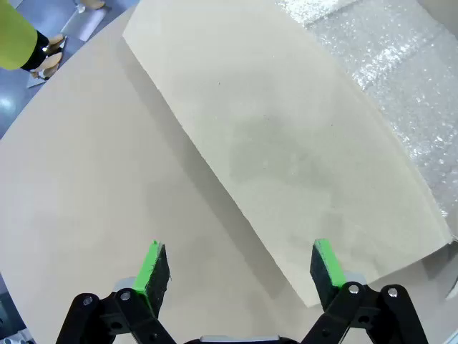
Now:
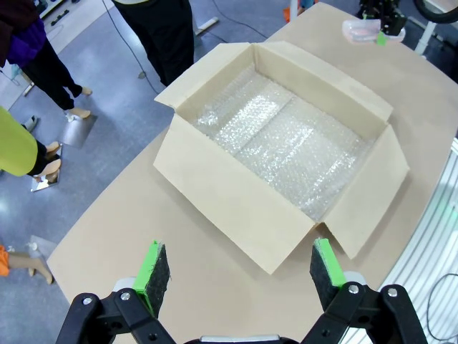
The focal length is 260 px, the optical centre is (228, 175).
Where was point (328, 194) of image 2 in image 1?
[445, 167]
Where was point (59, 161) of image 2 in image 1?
[59, 55]
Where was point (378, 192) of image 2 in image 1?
out of view
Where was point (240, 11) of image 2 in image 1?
out of view
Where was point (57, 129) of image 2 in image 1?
[64, 20]
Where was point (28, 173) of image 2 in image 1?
[23, 67]
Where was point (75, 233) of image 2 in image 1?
[3, 146]
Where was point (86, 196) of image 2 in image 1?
hidden
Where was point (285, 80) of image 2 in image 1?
out of view
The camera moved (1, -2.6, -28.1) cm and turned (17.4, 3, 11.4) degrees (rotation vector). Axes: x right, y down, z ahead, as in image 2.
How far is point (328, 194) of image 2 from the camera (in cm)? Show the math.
Match in image 1: (445, 167)
Lens distortion: too large to triangulate
Estimated depth ~ 48.6 cm
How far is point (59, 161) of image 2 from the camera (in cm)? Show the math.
Match in image 1: (59, 55)
Lens distortion: too large to triangulate
Estimated depth ~ 160.6 cm
